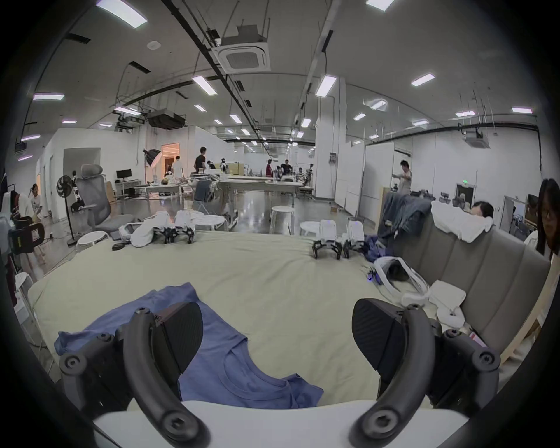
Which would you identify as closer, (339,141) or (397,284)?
(397,284)

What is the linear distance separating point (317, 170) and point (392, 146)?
135.37 inches

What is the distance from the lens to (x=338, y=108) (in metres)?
5.019

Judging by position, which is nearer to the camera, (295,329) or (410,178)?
(295,329)

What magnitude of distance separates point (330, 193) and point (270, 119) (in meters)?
4.668

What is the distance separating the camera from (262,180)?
244.3 cm

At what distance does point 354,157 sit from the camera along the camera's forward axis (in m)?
3.728

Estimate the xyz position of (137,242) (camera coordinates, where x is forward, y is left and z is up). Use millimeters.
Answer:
(746, 850, -106)

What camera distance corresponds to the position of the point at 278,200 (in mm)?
5655

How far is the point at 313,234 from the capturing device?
1.323m

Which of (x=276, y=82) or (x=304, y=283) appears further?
(x=276, y=82)

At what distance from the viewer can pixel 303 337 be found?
14.72 inches

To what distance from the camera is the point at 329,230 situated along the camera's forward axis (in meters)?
0.851

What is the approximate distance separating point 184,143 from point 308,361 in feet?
25.818

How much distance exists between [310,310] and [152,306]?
515mm

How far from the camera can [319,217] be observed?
3.800 m

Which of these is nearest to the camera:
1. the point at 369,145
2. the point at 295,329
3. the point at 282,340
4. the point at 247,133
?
the point at 282,340

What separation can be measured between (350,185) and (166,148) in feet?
24.469

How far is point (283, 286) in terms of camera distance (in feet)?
1.945

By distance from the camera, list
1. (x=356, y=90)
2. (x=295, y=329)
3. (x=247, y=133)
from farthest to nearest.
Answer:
(x=247, y=133) → (x=356, y=90) → (x=295, y=329)

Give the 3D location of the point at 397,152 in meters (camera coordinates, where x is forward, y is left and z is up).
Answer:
(6.283, -5.712, 3.499)

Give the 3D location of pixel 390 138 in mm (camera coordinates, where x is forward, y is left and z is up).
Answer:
(6590, -5664, 4407)

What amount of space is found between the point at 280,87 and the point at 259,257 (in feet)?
24.136
